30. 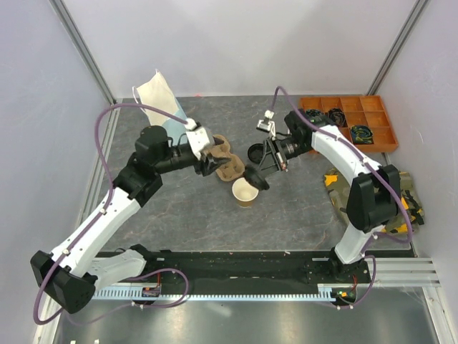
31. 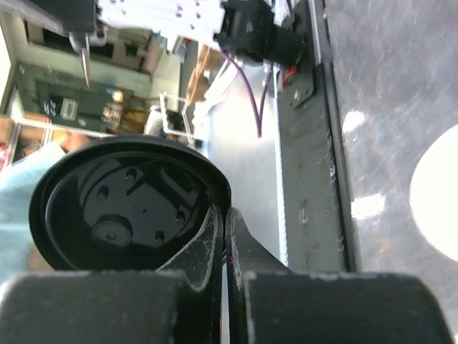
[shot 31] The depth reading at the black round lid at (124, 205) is 14.9 cm.
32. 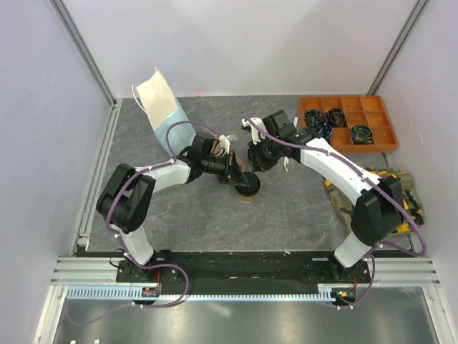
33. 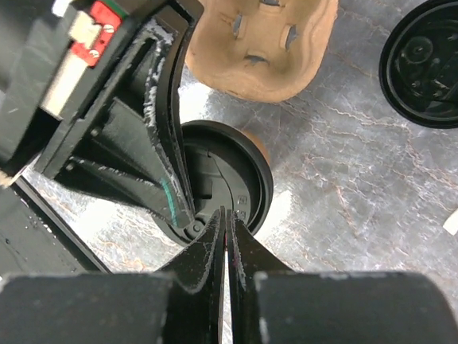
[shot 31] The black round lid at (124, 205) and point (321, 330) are 13.2 cm apart.
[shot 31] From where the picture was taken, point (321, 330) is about 3.1 cm away.
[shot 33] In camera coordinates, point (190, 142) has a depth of 18.2 cm.
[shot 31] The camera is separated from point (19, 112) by 434.4 cm.
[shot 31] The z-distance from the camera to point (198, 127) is 99.6 cm.
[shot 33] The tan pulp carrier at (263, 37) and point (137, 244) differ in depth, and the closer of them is the tan pulp carrier at (263, 37).
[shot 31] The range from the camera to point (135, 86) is 514.0 cm.
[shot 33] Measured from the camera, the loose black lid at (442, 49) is 22.4 cm away.
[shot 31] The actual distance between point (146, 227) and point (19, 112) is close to 516.2 cm.
